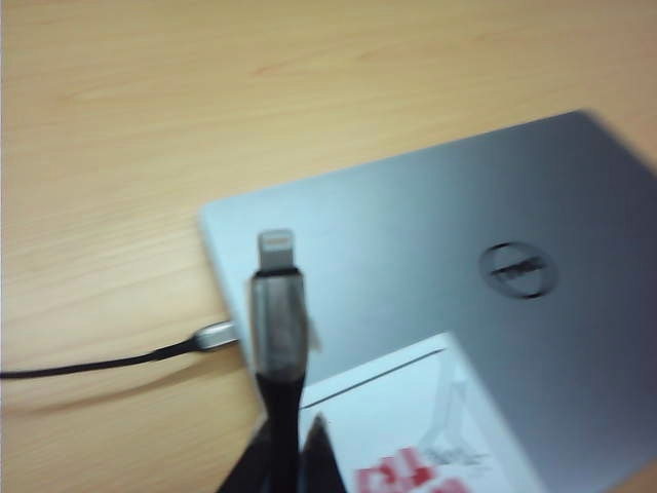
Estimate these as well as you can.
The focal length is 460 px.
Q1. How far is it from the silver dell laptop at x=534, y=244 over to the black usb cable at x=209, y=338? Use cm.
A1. It's about 20.0 centimeters.

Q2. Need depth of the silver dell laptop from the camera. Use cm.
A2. The silver dell laptop sits about 29.0 centimeters away.

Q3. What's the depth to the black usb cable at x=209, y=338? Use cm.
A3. Roughly 23.6 centimeters from the viewpoint.

